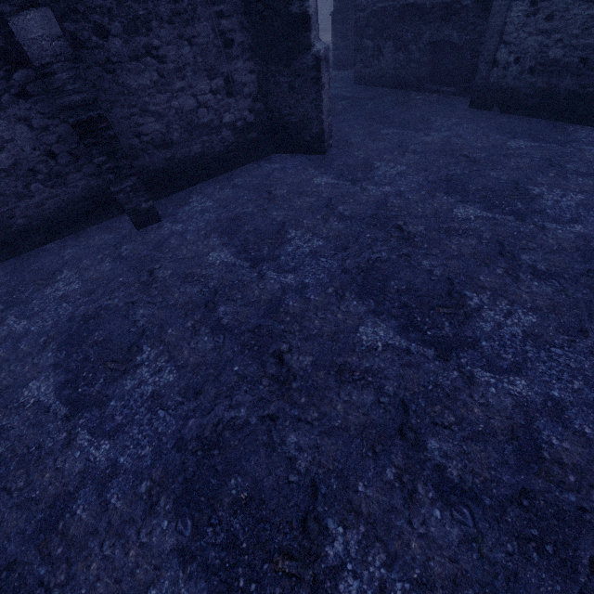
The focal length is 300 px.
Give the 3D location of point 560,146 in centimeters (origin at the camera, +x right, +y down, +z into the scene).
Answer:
(591, -339, 668)

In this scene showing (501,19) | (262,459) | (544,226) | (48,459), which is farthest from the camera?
(501,19)

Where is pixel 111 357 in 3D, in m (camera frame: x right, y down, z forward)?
(-2.70, 0.89, 4.33)

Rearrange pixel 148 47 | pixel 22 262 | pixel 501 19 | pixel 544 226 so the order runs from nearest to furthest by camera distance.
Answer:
pixel 544 226, pixel 148 47, pixel 22 262, pixel 501 19

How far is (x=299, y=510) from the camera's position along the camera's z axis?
274 cm

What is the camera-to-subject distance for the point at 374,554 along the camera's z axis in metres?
2.45

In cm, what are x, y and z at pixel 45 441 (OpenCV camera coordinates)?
(-304, 174, 358)

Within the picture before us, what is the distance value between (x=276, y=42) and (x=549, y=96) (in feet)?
22.6

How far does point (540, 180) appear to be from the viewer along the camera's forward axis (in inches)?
230

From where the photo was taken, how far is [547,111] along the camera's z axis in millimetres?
7641

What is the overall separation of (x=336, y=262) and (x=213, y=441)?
324cm

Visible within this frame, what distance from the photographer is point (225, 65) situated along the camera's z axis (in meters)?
7.00

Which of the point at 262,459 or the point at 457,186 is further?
the point at 457,186

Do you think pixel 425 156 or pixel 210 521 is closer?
pixel 210 521

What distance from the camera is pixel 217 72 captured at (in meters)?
7.00

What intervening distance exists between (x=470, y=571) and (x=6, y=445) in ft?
16.6

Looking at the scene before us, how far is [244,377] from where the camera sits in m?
3.78

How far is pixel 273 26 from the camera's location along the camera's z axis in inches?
262

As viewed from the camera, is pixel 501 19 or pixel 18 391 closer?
pixel 18 391

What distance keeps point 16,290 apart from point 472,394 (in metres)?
8.04

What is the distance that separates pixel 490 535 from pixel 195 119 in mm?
8934

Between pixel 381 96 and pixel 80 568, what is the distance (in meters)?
14.3

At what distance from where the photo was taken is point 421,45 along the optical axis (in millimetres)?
10086
